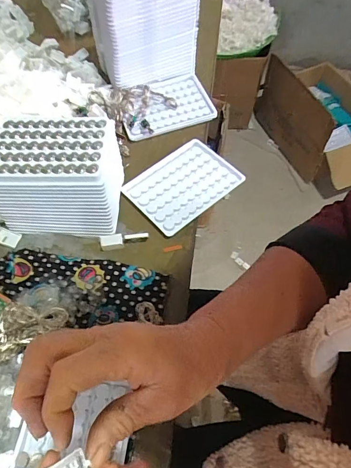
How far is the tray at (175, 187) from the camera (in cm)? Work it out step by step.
Opposite edges: (144, 215), (222, 157)
Real size ~ 12.4 cm
Apparent size = sqrt((222 - 144)**2 + (215 - 157)**2) = 97 px
Focal length ~ 350 px
Depth = focal length * real size / apparent size = 350 * 12.4 / 97 = 44.7 cm
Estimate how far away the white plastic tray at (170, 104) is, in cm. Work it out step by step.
Opposite edges: (123, 123), (211, 99)
Real size ~ 13.2 cm
Apparent size = sqrt((211 - 123)**2 + (123 - 99)**2) = 91 px
Depth = focal length * real size / apparent size = 350 * 13.2 / 91 = 50.8 cm
